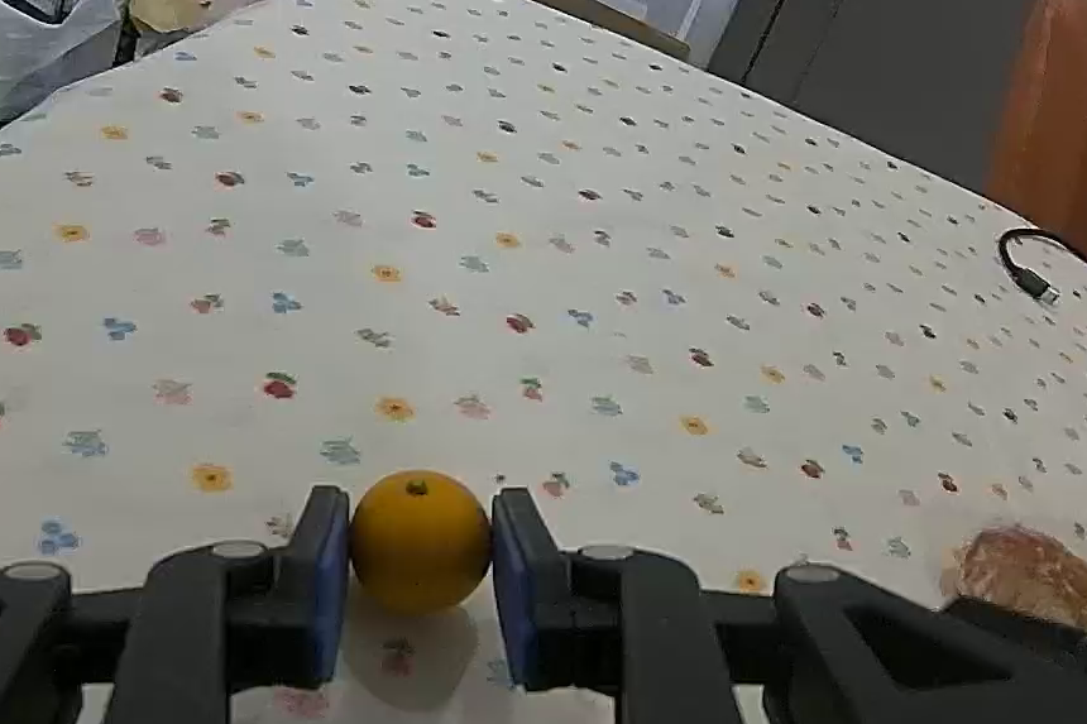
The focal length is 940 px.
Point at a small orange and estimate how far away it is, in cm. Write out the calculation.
Location: (419, 524)
Endpoints: (420, 470), (420, 613)
Size in the image = 613 - 470 = 143 px
True size ~ 2.3 cm
Depth = focal length * true size / size in the image = 940 * 2.3 / 143 = 15.1 cm
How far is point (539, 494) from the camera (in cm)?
20.2
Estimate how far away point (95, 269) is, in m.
0.214
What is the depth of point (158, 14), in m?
1.574
